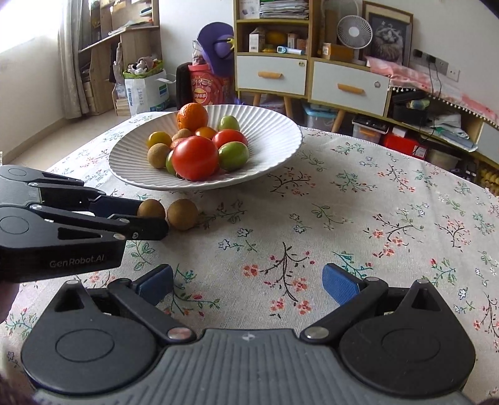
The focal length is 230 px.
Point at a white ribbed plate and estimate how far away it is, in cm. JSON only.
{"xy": [274, 138], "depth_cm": 24.9}
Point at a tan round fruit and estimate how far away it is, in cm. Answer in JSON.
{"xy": [182, 211], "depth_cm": 17.5}
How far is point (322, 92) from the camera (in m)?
0.941
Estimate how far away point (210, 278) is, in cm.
15.2
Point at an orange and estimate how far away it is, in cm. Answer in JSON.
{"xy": [193, 116], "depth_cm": 25.7}
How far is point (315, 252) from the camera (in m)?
0.168
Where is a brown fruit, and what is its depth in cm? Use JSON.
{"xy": [151, 208], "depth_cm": 17.6}
